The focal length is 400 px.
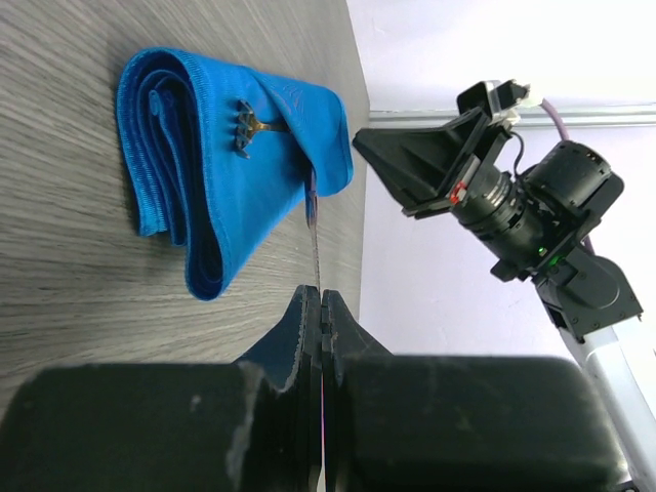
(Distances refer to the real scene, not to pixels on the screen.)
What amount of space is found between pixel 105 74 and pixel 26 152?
0.127 feet

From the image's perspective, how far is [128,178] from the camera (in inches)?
5.29

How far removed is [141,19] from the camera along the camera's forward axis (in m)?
0.137

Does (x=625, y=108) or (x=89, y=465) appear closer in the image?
(x=89, y=465)

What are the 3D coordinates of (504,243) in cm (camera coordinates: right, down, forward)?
(16.1, -0.4, 36.7)

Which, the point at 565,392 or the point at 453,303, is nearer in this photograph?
the point at 565,392

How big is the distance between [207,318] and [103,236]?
76 millimetres

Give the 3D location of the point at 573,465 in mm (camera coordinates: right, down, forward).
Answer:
(18, 16, 29)

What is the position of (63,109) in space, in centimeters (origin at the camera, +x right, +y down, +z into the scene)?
(-7.2, -3.8, 10.8)

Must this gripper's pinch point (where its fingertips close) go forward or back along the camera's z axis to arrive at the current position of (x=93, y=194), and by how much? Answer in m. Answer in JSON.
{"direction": "back", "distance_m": 0.029}

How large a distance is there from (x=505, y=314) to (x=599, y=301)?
0.390 m

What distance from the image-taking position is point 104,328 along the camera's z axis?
0.125 meters

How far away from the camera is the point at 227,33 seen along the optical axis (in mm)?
198

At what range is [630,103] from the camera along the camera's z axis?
69.5 centimetres

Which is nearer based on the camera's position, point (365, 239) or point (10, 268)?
point (10, 268)

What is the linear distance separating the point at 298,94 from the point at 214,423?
0.253 metres

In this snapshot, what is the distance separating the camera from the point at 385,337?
750 mm

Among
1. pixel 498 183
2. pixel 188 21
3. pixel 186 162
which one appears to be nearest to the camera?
pixel 186 162

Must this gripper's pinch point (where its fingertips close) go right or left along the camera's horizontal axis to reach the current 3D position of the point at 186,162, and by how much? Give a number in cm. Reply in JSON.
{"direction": "left", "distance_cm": 4.7}

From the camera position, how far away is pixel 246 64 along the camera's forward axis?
223 mm

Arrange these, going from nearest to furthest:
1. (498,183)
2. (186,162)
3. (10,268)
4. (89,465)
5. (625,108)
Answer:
(89,465) < (10,268) < (186,162) < (498,183) < (625,108)

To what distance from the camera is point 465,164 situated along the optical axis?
0.324m

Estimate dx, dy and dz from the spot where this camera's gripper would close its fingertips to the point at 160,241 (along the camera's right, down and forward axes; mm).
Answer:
(-61, -21, 3)

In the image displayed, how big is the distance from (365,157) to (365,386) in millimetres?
310

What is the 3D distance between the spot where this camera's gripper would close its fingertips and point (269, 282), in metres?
0.124

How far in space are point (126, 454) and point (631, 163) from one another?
0.895m

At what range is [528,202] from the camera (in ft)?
1.203
